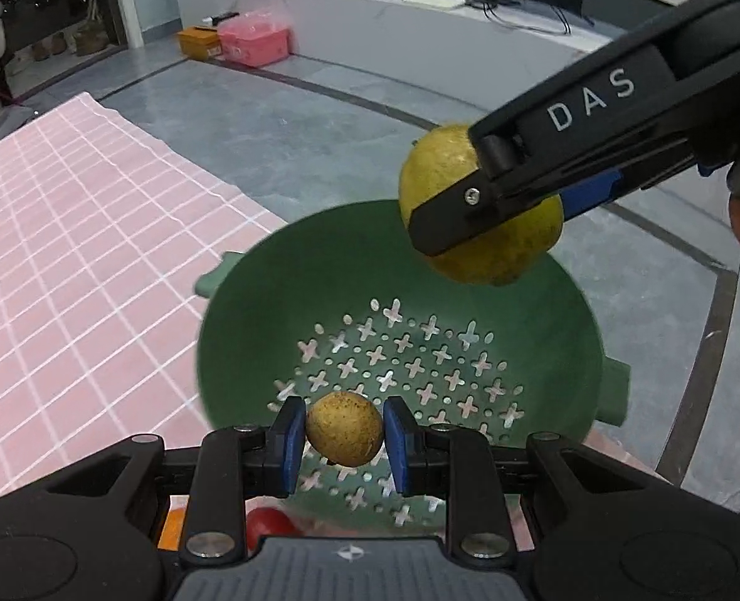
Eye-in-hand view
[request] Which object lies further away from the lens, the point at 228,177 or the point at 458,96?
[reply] point at 458,96
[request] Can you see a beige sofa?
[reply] no
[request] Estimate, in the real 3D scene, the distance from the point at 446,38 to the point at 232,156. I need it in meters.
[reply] 0.79
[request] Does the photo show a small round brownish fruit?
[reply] yes
